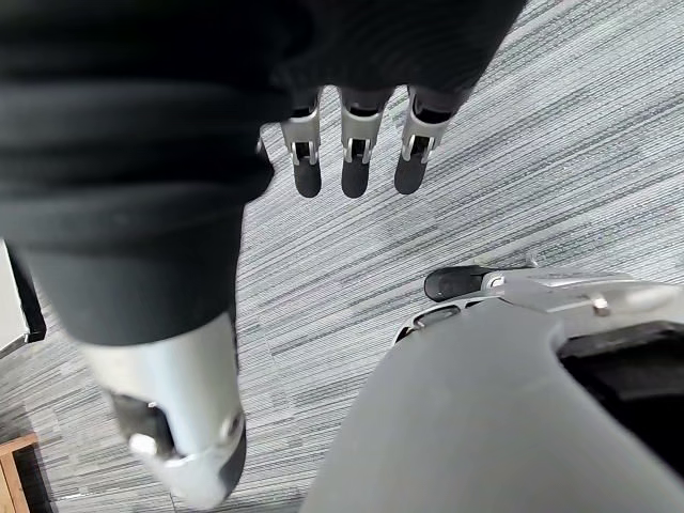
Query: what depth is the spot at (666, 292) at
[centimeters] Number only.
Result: 14.9
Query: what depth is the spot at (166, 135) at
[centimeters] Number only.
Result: 4.5
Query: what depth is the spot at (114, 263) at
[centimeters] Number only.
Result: 5.1
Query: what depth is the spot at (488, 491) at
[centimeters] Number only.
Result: 6.2
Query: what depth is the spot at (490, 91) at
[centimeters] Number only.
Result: 54.1
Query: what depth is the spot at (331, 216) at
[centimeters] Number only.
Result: 64.2
